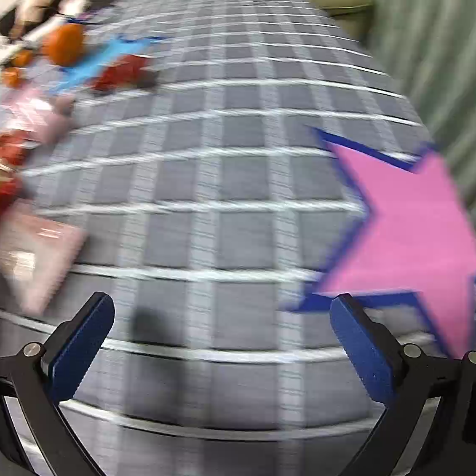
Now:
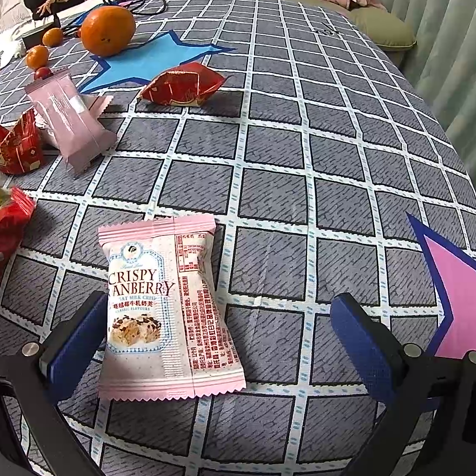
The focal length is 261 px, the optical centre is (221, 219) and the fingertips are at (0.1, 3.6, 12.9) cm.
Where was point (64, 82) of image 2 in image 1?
[37, 92]
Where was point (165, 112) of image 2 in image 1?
[113, 96]
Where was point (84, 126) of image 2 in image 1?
[56, 120]
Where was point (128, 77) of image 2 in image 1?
[86, 78]
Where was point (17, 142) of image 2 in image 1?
[6, 144]
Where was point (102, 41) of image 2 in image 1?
[61, 54]
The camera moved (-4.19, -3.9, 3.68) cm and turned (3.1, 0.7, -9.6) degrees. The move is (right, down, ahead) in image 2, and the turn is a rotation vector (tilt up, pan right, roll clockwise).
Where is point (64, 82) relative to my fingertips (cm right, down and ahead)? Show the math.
In image 1: (37, 92)
Lens distortion: too large to triangulate
Depth by eye ≈ 14.9 cm
Right of the camera ≈ -11.7 cm
Down from the camera ≈ -10.2 cm
From the fingertips = (right, down, depth) − fingertips = (-11.7, -10.2, 14.9) − (0.1, 3.6, 12.9) = (-11.8, -13.8, 2.0) cm
Would closing now pinch that exact spot? no
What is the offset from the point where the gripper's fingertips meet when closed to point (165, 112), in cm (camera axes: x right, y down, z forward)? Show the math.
In image 1: (113, 96)
Lens distortion: too large to triangulate
Depth by eye ≈ 17.4 cm
Right of the camera ≈ -4.0 cm
Down from the camera ≈ -7.7 cm
From the fingertips = (right, down, depth) − fingertips = (-4.0, -7.7, 17.4) − (0.1, 3.6, 12.9) = (-4.1, -11.3, 4.5) cm
Would closing now pinch that exact spot? no
